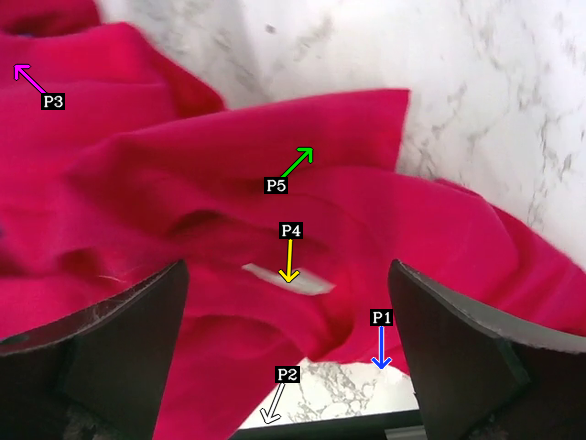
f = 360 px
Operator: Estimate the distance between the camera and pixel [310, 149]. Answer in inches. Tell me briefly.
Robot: About 7.7 inches from the camera.
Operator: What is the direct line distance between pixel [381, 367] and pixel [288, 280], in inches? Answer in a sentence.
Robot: It's about 5.2 inches.
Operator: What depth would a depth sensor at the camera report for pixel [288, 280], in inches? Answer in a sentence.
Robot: It's roughly 7.8 inches from the lens.
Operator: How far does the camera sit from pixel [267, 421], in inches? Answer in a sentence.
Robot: Its depth is about 11.5 inches.
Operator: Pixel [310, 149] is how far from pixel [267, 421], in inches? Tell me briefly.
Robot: roughly 8.9 inches
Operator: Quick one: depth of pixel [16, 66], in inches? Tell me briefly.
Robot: Maybe 6.5 inches.
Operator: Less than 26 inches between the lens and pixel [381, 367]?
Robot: yes
